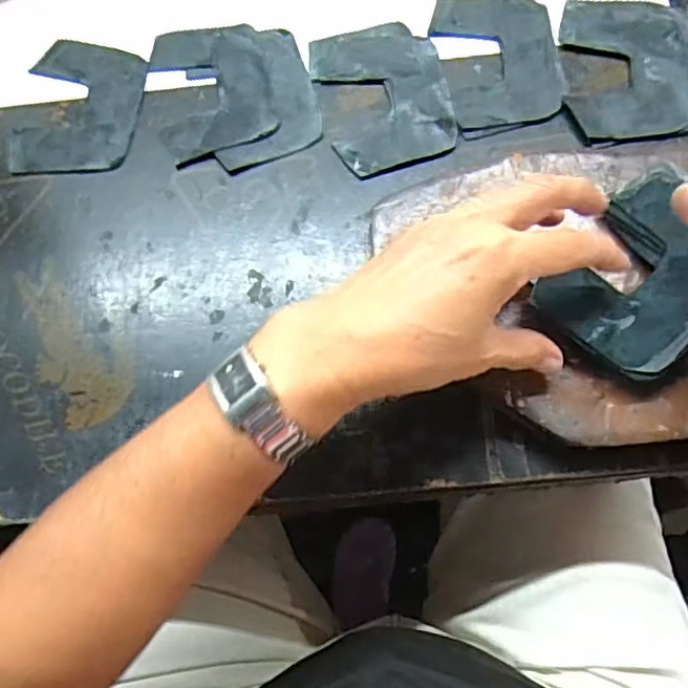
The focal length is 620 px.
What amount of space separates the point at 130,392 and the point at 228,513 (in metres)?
0.118

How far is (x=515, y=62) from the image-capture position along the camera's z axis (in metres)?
0.408

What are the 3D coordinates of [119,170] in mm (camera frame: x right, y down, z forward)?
(-141, -109, 388)

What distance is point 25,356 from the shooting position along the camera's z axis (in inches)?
13.93

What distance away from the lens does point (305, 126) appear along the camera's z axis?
0.397m

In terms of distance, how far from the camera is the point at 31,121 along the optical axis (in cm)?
39.6

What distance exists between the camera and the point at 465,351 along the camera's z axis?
0.267 meters

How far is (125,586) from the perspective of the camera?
0.245m

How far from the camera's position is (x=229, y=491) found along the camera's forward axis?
255mm

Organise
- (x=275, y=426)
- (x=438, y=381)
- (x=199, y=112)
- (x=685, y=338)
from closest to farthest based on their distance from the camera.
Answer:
(x=275, y=426) < (x=438, y=381) < (x=685, y=338) < (x=199, y=112)

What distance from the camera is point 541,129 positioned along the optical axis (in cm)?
39.7

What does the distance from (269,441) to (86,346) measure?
16.2 centimetres

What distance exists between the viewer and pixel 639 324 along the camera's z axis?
1.044ft

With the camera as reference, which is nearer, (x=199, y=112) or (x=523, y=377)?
(x=523, y=377)

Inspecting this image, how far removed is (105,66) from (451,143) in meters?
0.233

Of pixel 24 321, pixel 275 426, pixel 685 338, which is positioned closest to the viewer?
pixel 275 426

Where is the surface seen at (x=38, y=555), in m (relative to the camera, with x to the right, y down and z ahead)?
(-0.121, 0.083, 0.245)

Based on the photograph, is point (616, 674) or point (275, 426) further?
point (616, 674)

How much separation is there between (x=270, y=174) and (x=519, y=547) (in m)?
0.291

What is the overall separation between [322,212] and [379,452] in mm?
150

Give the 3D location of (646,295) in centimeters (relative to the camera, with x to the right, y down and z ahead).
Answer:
(15.7, -2.5, 32.2)

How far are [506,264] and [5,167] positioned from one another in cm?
31.3
